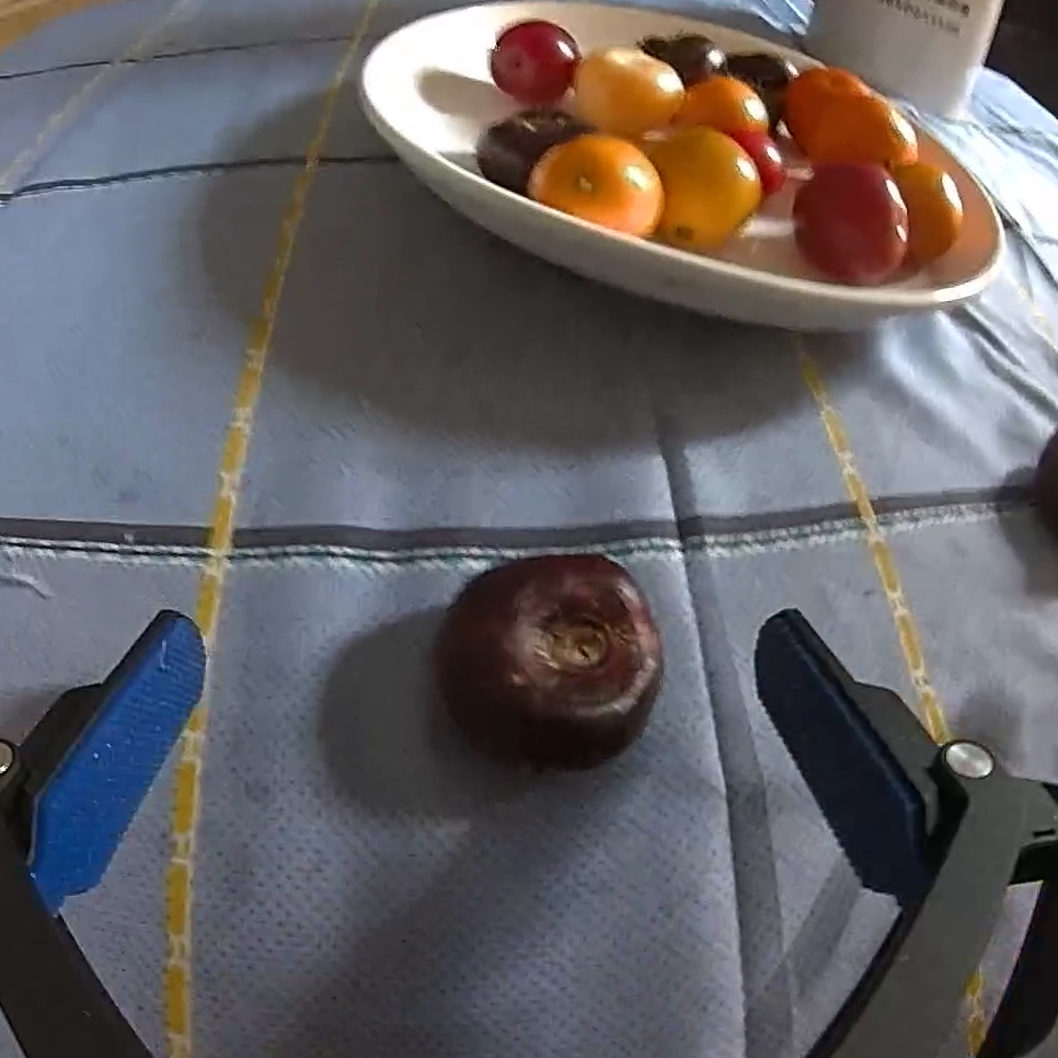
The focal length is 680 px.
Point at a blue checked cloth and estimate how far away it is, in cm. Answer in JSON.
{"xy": [142, 335], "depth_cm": 18.0}
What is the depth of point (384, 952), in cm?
8.9
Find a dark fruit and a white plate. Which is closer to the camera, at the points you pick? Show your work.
Dark fruit: at (550, 646), depth ≈ 11.1 cm
White plate: at (428, 88), depth ≈ 25.4 cm
Comparison: 11.1 < 25.4
Closer: dark fruit
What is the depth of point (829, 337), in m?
0.19
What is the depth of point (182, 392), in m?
0.17
